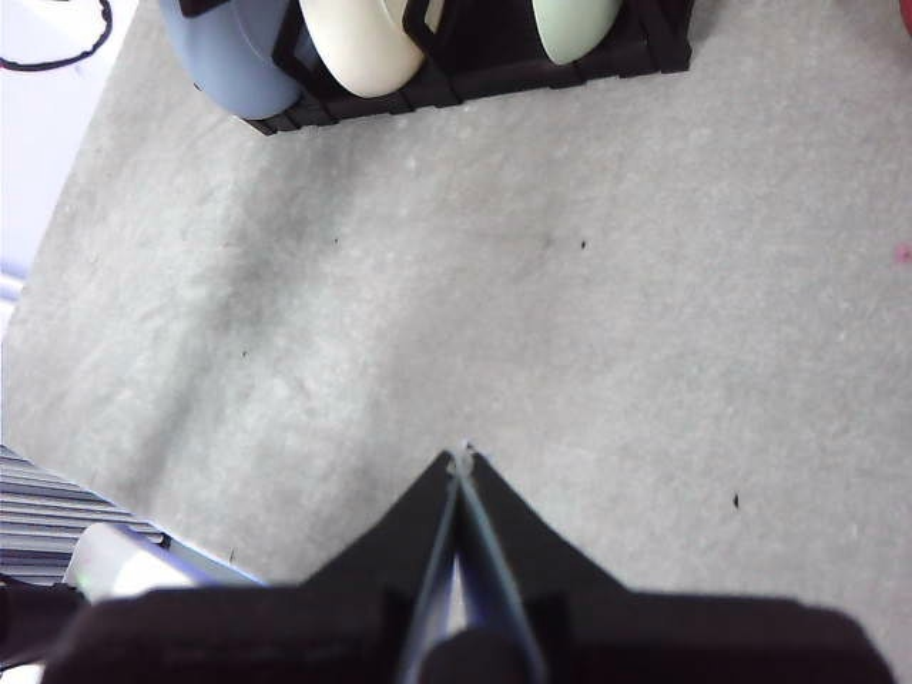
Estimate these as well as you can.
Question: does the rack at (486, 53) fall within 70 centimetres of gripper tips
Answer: yes

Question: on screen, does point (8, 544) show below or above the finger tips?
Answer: below

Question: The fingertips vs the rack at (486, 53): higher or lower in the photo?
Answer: lower

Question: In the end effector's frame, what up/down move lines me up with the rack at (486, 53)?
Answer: up: 9.7 centimetres

